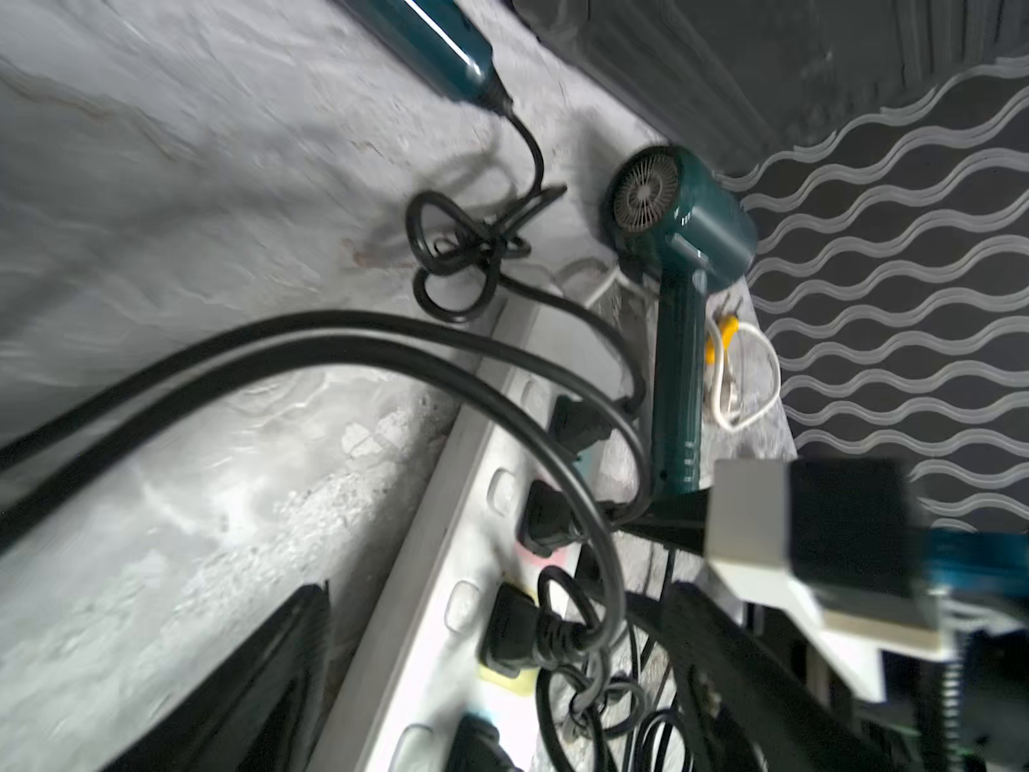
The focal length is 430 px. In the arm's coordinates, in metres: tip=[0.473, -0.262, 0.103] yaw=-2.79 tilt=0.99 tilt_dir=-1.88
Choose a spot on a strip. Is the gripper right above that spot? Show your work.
Strip: at (427, 603)
Spot straight below the gripper: (335, 560)
Gap right in the image ≈ 0.023 m
Gap up in the image ≈ -0.013 m
Image right, in the arm's axes = (cos(yaw), sin(yaw)) = (cos(-2.79), sin(-2.79)) = (-0.939, -0.344)
Image up, in the arm's axes = (-sin(yaw), cos(yaw)) = (0.344, -0.939)
Move = gap right · image right + gap up · image up = 0.023 · (-0.939, -0.344) + (-0.013) · (0.344, -0.939) = (-0.026, 0.004) m
Goal = tip + move = (0.473, -0.262) + (-0.026, 0.004) = (0.447, -0.258) m
Length of the move = √((-0.026)² + 0.004²) = 0.026 m
Lined up (within 0.02 m)? 0.026 ≥ 0.02, so no
